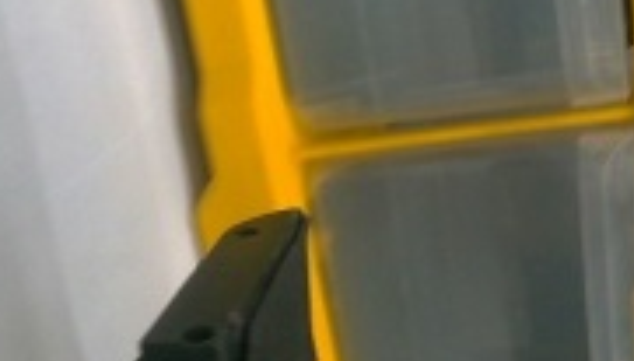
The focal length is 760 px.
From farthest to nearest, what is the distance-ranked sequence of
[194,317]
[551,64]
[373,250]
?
[373,250]
[551,64]
[194,317]

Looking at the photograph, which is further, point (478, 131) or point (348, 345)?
point (348, 345)

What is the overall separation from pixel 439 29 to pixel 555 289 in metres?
0.07

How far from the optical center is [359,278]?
194 mm

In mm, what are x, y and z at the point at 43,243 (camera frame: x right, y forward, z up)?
(-50, 150, -12)

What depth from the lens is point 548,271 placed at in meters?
0.17

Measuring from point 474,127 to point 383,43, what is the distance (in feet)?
0.10

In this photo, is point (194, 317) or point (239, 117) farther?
point (239, 117)

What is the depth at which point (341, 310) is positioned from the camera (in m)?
0.20

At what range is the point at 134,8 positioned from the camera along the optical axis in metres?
0.18

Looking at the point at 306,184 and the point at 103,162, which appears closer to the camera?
the point at 103,162

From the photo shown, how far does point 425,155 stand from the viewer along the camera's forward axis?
0.18m

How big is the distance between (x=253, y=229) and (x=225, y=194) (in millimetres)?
89

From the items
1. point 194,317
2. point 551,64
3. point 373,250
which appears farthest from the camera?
point 373,250

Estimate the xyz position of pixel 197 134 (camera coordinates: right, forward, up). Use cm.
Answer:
(-2.9, 20.2, 1.1)

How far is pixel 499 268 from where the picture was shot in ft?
0.59

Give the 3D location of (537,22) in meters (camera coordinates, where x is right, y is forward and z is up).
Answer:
(0.049, 0.165, 0.035)

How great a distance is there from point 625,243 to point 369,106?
67mm

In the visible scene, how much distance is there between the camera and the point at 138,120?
0.18 metres

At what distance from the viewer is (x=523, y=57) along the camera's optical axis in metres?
0.17

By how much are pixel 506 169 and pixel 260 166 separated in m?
0.06

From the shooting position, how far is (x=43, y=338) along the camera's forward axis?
0.14 m

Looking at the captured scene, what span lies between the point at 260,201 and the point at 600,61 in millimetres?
84
